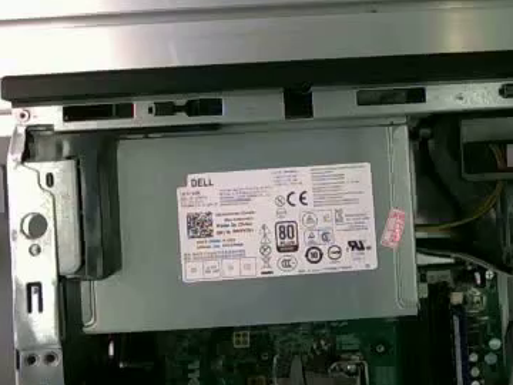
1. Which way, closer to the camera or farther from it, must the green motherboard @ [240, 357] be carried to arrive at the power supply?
closer
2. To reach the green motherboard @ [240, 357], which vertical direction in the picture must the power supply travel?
down
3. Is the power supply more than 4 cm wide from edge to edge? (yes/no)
yes
